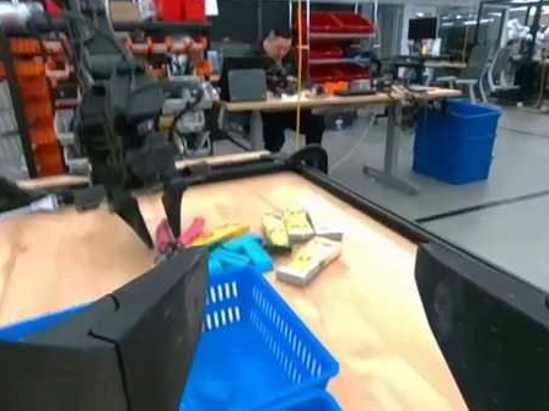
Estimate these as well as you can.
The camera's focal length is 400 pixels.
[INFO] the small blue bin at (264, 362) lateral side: Left.
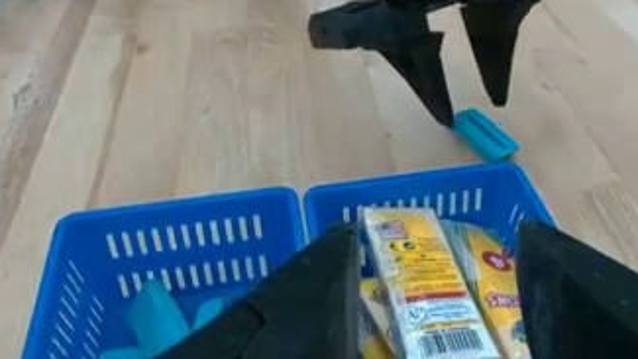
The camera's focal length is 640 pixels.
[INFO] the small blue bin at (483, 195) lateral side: Right.
